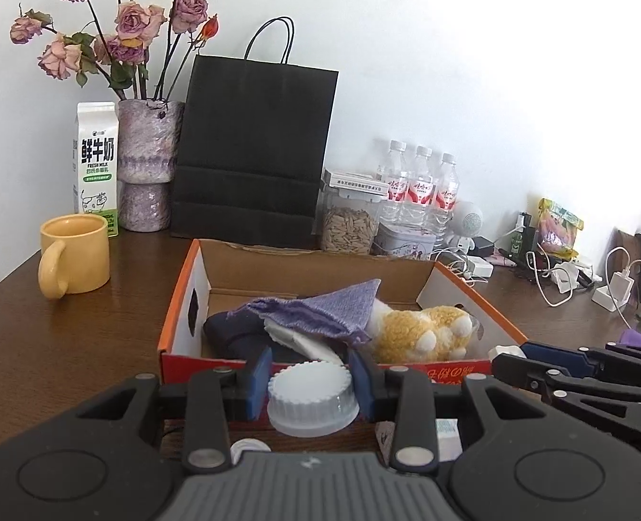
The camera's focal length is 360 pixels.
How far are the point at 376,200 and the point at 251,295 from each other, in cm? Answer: 29.9 cm or so.
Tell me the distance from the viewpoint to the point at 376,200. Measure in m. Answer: Its depth is about 0.622 m.
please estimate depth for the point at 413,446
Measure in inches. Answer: 2.4 in, roughly.
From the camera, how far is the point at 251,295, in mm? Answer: I'd estimate 446 mm.
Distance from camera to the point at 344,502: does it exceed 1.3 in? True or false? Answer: true
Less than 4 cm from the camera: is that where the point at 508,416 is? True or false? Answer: false
